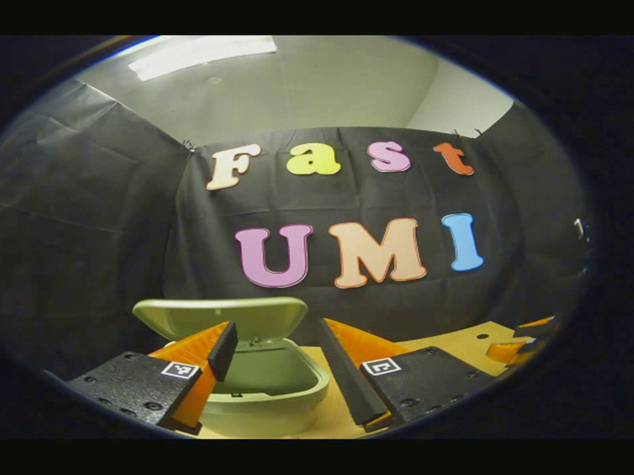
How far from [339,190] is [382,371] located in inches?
32.06

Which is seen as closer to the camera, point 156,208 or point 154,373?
point 154,373

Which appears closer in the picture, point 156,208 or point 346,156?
point 156,208

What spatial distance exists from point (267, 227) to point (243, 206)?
0.164m

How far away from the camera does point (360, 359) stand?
0.088m

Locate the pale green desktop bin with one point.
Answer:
[263, 386]

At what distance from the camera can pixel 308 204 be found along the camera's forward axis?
0.810 metres

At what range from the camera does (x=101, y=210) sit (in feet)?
1.350

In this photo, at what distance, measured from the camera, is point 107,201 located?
1.441ft

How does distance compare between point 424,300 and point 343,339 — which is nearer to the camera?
point 343,339

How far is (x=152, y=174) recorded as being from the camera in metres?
0.691

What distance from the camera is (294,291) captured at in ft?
2.481

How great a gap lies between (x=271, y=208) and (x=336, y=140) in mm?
544

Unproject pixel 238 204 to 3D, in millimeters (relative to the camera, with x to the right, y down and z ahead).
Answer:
(-331, -165, 837)

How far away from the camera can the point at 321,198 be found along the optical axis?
82.0 cm

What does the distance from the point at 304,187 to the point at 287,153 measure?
0.272 meters

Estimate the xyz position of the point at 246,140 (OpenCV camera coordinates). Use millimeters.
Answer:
(-379, -646, 1034)

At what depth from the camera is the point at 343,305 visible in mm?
748
